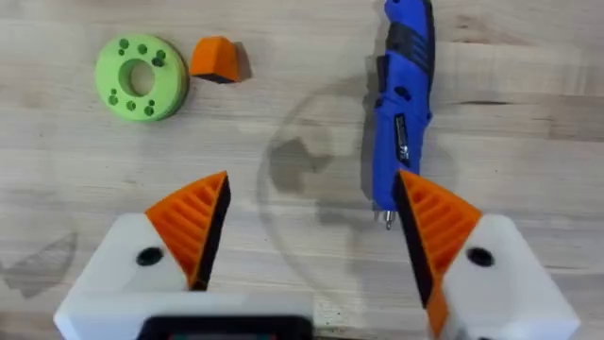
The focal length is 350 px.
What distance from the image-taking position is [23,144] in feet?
1.261

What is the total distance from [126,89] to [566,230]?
19.26 inches

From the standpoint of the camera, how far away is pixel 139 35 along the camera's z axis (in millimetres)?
341

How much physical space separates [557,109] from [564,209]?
0.352ft

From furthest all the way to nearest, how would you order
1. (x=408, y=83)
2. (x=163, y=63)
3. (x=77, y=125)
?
(x=77, y=125) > (x=163, y=63) > (x=408, y=83)

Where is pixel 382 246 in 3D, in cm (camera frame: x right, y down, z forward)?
(8.5, 9.1, 38.3)

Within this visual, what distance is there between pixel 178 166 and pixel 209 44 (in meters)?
0.146

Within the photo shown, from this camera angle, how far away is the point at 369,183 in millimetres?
373

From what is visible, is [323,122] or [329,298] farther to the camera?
[329,298]

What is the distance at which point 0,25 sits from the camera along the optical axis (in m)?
0.366

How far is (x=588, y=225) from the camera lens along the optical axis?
14.53 inches

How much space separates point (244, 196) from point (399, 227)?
0.569 ft

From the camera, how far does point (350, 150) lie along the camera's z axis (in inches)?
14.51

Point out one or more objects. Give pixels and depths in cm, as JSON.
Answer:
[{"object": "screwdriver", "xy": [404, 99], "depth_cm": 32.0}]

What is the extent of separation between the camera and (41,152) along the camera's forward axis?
38.5cm

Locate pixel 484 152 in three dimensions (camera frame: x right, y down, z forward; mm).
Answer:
(187, -13, 363)

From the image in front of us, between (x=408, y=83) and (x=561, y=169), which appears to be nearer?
(x=408, y=83)

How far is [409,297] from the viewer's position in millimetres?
390
